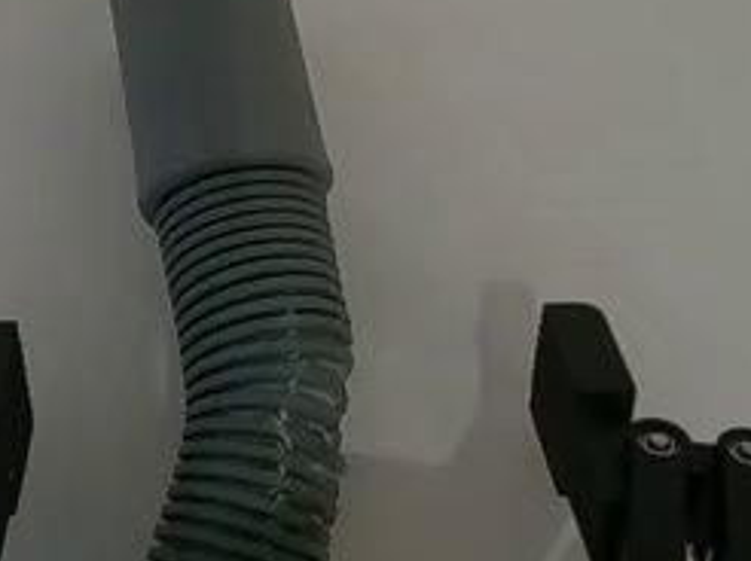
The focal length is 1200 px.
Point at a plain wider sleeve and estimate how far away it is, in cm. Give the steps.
Location: (215, 71)
Edge pixels: (124, 83), (305, 52)
Apparent span = sqrt((305 - 124)**2 + (83 - 52)**2) = 184 px
True span ~ 2.5 cm
Depth = focal length * true span / apparent span = 1200 * 2.5 / 184 = 16.3 cm
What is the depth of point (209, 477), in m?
0.15
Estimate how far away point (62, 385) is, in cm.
17.4
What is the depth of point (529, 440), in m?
0.17
